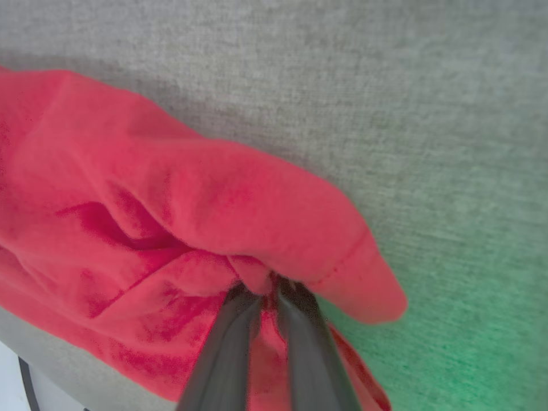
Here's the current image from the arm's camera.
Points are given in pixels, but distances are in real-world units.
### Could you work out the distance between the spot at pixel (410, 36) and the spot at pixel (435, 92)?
about 0.014 m

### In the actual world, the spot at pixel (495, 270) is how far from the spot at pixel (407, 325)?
about 0.027 m

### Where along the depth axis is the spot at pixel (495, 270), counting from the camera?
about 0.070 m

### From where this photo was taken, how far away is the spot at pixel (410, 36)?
about 0.067 m

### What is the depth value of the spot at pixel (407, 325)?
about 0.081 m

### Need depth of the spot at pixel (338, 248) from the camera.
about 0.070 m

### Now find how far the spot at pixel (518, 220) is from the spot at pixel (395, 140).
about 0.033 m

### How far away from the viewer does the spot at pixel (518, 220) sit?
about 0.067 m

